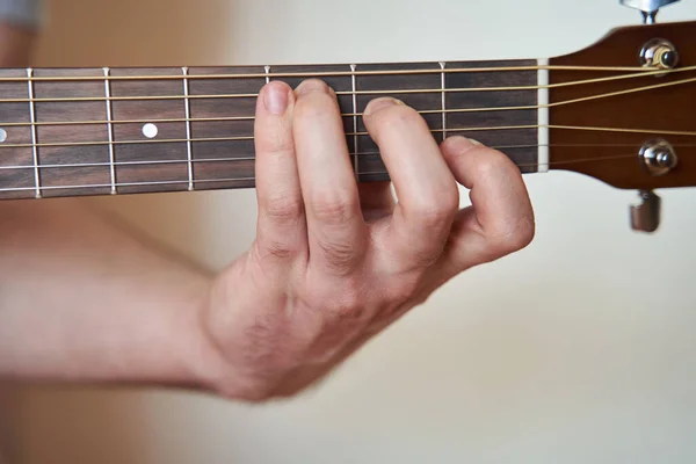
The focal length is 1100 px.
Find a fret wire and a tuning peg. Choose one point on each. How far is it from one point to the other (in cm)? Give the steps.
Fret wire: pixel (34, 133), depth ≈ 39.1 cm
Tuning peg: pixel (646, 212), depth ≈ 42.3 cm
Gap in the image plane ≈ 22.9 cm
Depth gap = 42.3 - 39.1 = 3.2 cm
Distance = sqrt(gap in the image plane^2 + depth gap^2) = sqrt(22.9^2 + 3.2^2) = 23.1 cm
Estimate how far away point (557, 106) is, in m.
0.406
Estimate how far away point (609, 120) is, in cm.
41.3
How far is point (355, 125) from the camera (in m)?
0.394
